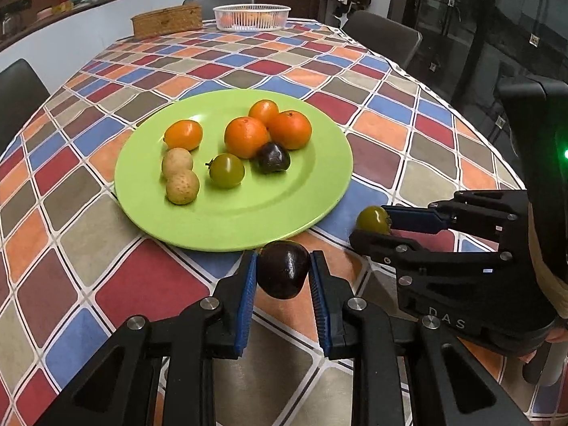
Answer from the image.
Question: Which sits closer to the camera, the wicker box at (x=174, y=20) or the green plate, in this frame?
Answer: The green plate.

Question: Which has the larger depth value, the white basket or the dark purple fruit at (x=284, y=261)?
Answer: the white basket

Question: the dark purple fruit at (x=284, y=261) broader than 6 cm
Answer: no

